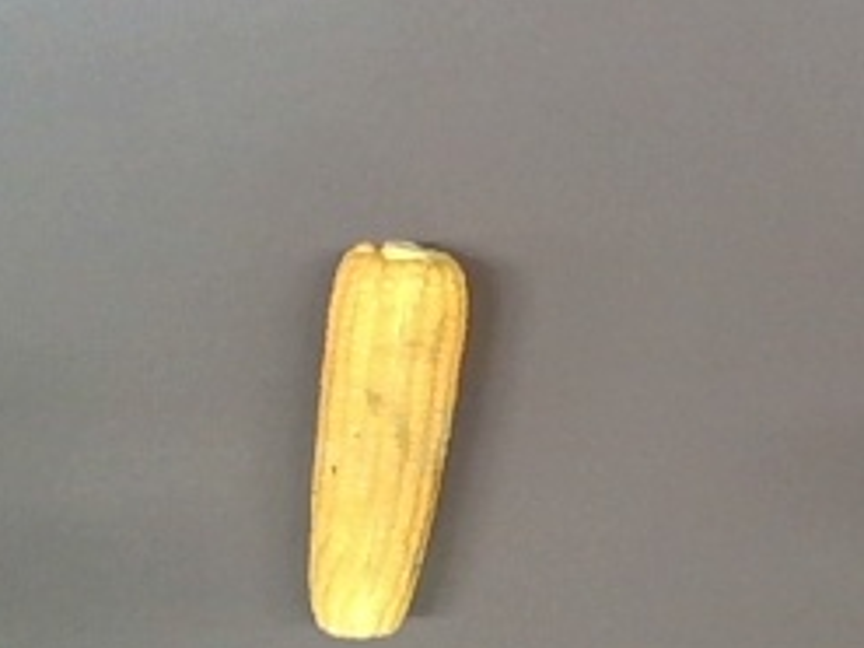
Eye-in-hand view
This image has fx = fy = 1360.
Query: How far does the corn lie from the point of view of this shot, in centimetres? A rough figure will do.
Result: It's about 50 centimetres away.
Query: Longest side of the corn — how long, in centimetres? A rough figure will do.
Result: Maybe 15 centimetres.
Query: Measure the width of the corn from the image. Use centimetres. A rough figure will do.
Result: 5 centimetres or so.
